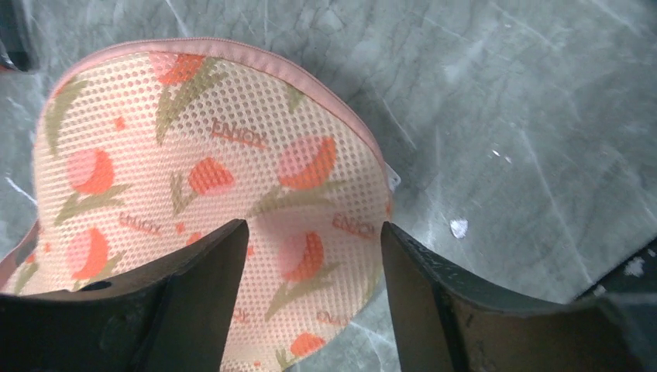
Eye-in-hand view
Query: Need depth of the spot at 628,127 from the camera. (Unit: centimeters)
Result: ~15.5cm
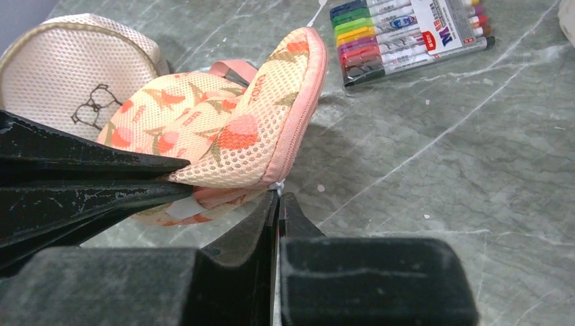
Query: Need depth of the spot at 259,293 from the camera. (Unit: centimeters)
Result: ~6.3cm
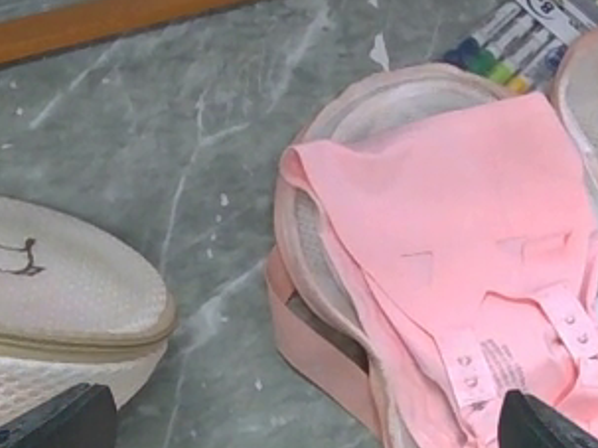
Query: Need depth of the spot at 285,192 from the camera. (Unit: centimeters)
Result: ~41.5cm
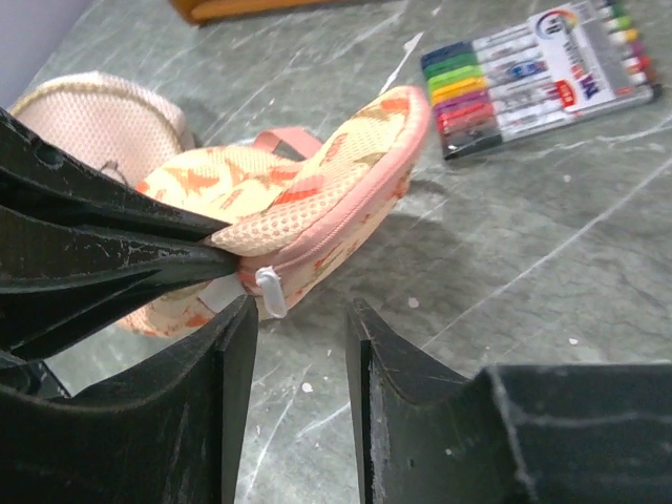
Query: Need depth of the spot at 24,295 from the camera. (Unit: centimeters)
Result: ~12.3cm
